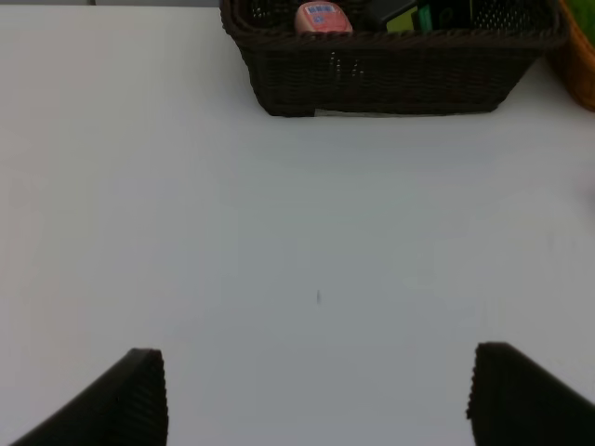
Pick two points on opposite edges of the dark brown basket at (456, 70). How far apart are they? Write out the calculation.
True size ≈ 25.7 cm
Edge pixels: (243, 58), (536, 58)
Size in the image = 536 − 243 = 293 px
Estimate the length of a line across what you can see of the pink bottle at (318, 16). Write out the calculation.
True size ≈ 5.1 cm
Edge pixels: (295, 17), (346, 16)
Size in the image = √((346 − 295)² + (17 − 16)²) = 51 px
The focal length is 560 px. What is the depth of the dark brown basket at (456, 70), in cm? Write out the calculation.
Depth = focal length × true size / size in the image = 560 × 25.7 / 293 = 49.1 cm
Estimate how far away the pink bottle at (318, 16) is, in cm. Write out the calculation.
Depth = focal length × true size / size in the image = 560 × 5.1 / 51 = 56.0 cm
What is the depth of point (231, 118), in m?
0.543
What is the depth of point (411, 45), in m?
0.465
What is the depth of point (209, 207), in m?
0.479
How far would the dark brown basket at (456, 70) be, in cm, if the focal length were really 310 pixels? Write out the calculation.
Depth = focal length × true size / size in the image = 310 × 25.7 / 293 = 27.2 cm
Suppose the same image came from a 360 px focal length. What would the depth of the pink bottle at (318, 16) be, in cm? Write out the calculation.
Depth = focal length × true size / size in the image = 360 × 5.1 / 51 = 36.0 cm
